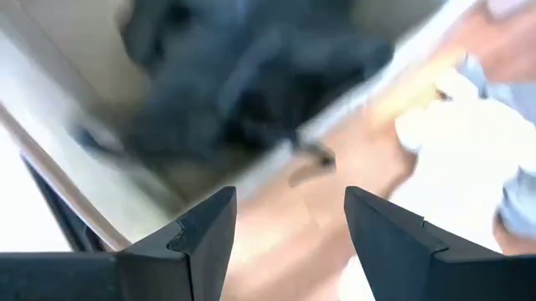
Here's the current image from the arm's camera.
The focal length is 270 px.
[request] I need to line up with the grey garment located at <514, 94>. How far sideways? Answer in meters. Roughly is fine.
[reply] 0.34 meters right or so.
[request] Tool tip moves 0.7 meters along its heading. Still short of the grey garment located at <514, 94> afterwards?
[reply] no
